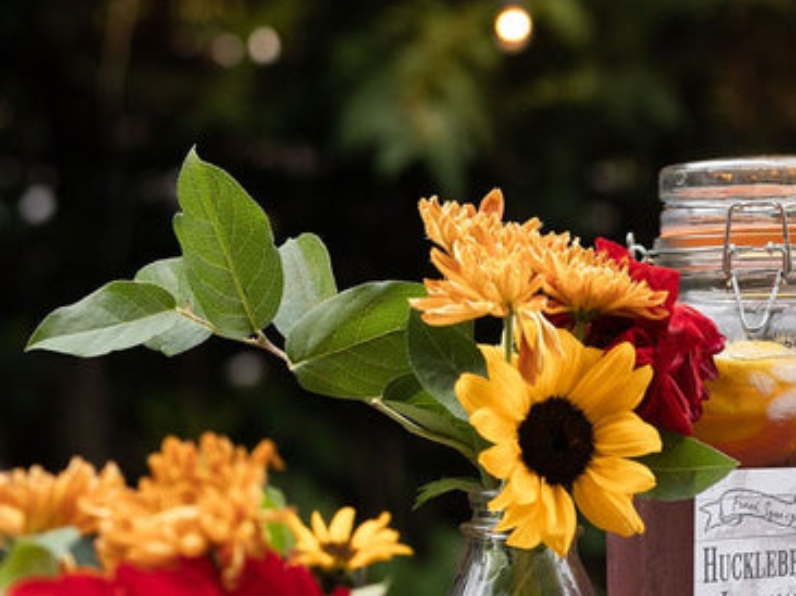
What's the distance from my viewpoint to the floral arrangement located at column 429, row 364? ~1.38 metres.
